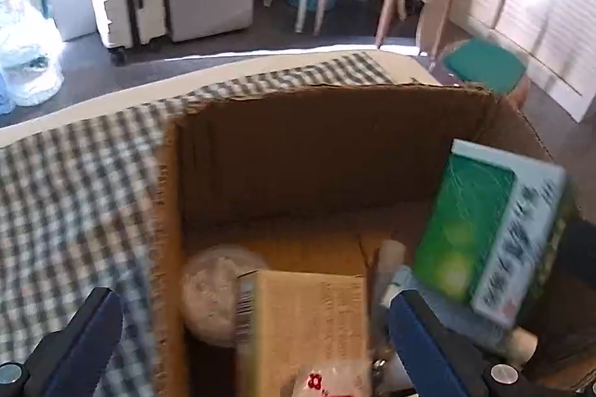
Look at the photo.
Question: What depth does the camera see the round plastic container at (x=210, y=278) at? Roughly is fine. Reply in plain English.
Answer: The depth is 0.24 m.

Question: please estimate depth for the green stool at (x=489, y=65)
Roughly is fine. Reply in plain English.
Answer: 0.86 m from the camera.

